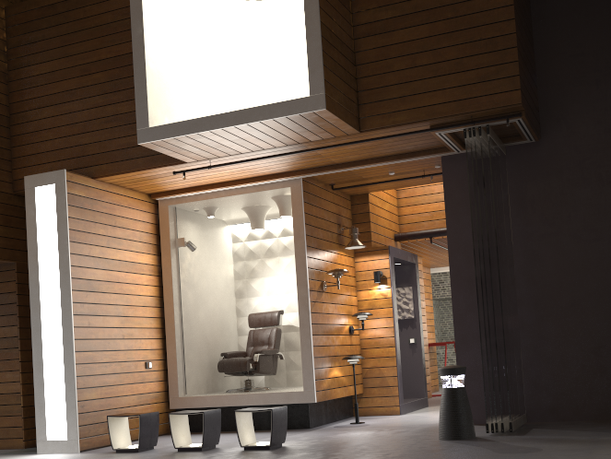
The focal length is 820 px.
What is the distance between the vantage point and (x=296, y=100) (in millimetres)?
7566

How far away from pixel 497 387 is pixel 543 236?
6.27 ft

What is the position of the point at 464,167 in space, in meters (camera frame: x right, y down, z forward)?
(1.78, -0.69, 9.27)

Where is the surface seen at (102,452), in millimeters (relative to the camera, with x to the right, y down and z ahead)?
(-2160, 2364, 8545)

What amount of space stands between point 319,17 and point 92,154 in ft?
11.3

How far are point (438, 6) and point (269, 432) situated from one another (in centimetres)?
505

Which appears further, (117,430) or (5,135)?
(5,135)

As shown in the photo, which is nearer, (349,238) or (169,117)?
(169,117)

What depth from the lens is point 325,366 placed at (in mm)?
9903

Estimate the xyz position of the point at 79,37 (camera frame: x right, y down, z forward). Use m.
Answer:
(-2.62, -2.21, 9.83)

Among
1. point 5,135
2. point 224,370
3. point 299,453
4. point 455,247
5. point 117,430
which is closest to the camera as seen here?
point 299,453

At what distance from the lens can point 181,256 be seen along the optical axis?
35.1 feet

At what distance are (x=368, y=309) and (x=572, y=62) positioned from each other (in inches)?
164

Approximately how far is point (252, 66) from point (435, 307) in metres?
10.8

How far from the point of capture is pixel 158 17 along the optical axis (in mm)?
8628

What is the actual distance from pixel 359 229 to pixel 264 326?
6.22 ft

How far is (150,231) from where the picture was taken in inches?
412

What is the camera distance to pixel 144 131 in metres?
8.19

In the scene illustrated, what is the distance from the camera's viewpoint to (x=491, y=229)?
8059 mm

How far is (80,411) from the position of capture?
344 inches

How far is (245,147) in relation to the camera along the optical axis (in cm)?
855

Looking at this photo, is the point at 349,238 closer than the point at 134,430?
No

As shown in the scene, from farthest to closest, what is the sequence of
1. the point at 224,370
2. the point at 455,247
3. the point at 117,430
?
the point at 224,370 → the point at 455,247 → the point at 117,430
